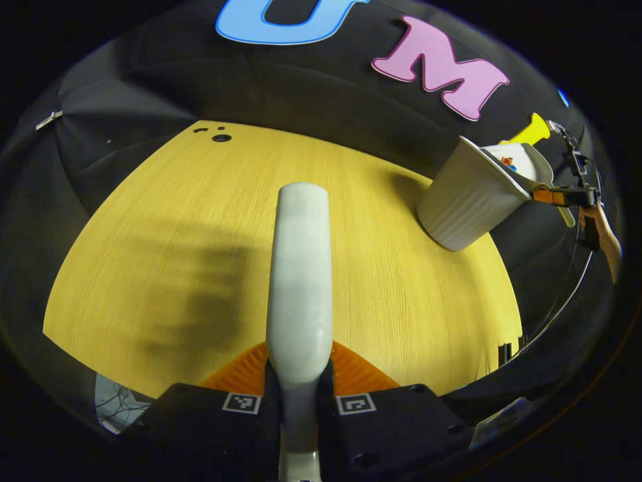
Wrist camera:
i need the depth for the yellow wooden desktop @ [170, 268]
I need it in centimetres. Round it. About 23 cm
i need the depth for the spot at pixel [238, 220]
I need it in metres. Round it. About 0.32 m
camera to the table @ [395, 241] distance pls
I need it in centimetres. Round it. About 40 cm
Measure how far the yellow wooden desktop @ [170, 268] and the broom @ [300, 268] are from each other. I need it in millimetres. About 220 mm
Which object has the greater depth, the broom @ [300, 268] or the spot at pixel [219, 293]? The spot at pixel [219, 293]
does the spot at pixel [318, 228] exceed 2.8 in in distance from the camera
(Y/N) Y
